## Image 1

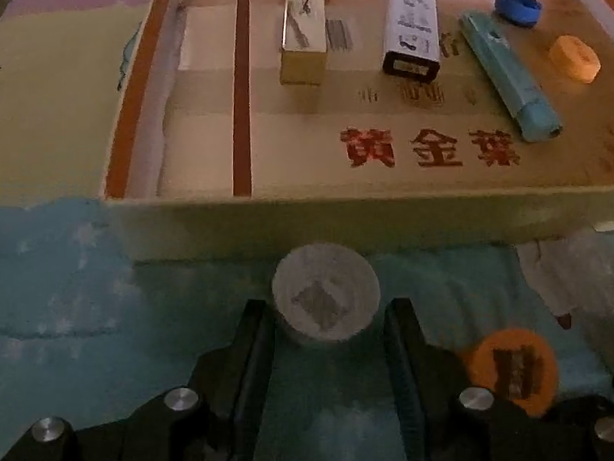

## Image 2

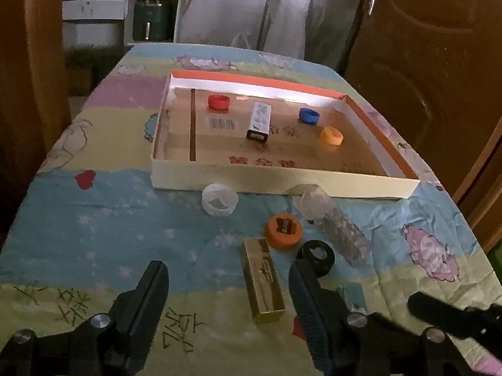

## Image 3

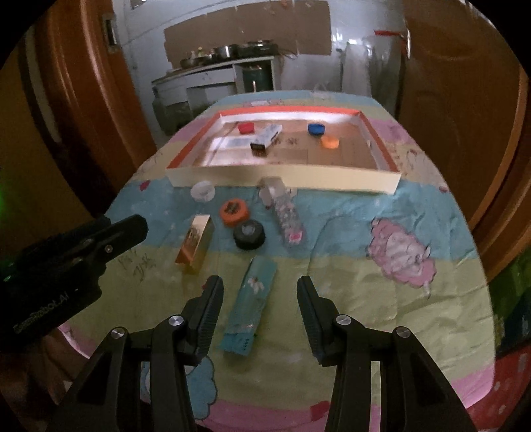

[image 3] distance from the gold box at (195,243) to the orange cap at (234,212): 0.052 m
